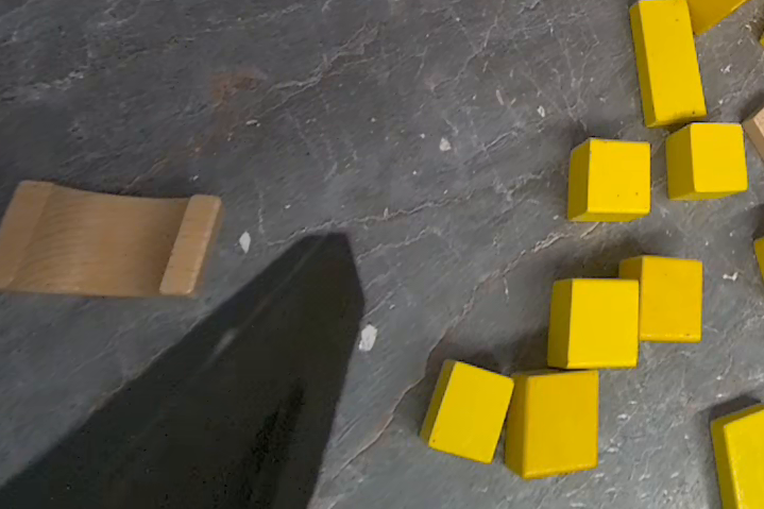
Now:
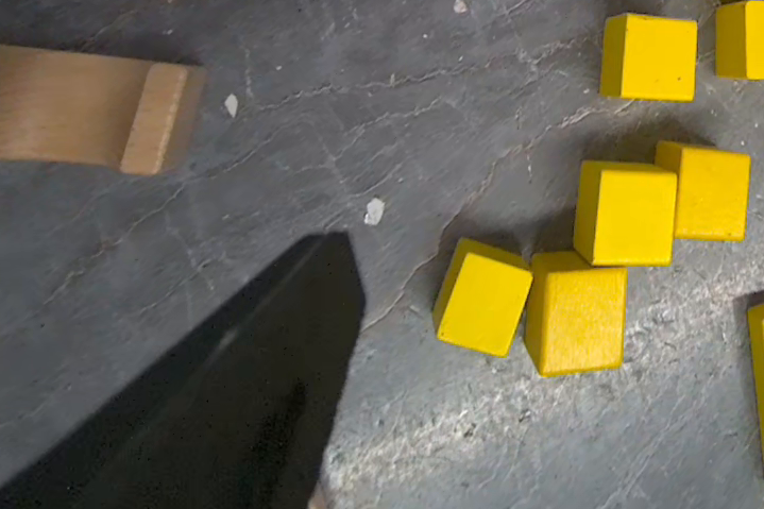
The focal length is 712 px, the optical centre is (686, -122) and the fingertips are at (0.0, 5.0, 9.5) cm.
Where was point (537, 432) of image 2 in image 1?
out of view
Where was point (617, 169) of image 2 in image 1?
[586, 281]
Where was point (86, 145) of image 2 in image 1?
[121, 279]
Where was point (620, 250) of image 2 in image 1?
[590, 353]
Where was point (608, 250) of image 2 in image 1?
[580, 353]
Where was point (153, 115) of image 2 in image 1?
[191, 240]
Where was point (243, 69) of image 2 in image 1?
[257, 209]
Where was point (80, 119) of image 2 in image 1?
[117, 255]
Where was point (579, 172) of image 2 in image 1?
[551, 291]
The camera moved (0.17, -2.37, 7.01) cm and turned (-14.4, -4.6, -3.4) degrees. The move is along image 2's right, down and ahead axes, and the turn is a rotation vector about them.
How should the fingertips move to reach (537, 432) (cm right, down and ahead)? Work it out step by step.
Match in image 1: out of view, so can't triangulate
Depth by eye ≈ 25.8 cm
Right of the camera ≈ -5.4 cm
Down from the camera ≈ 18.9 cm
From the fingertips = (right, down, depth) − fingertips = (-5.4, 18.9, 25.8) − (0.0, 5.0, 9.5) = (-5.4, 13.9, 16.3) cm
Between the fingers? no
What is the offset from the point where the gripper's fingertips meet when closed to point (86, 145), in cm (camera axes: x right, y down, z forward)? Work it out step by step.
Match in image 1: (121, 279)
Lens distortion: small
Corrected for the turn = (121, 279) rotated by (14.4, 4.6, 3.4) degrees = (239, 27)
Parallax in x = 239 − 86 = 153 px
Pixels from centre = 239 − 686 = -447 px
Depth = (focal length × move right − pixels from centre × move ahead) / parallax = (712 × 0.17 − (-447) × 7.01) / 153 = (121.04 − (-3133.47)) / 153 = 3254.51 / 153 = 21.3 cm
Right of the camera ≈ -18.0 cm
Down from the camera ≈ 7.5 cm
From the fingertips = (right, down, depth) − fingertips = (-18.0, 7.5, 21.3) − (0.0, 5.0, 9.5) = (-18.0, 2.5, 11.8) cm
Between the fingers? no
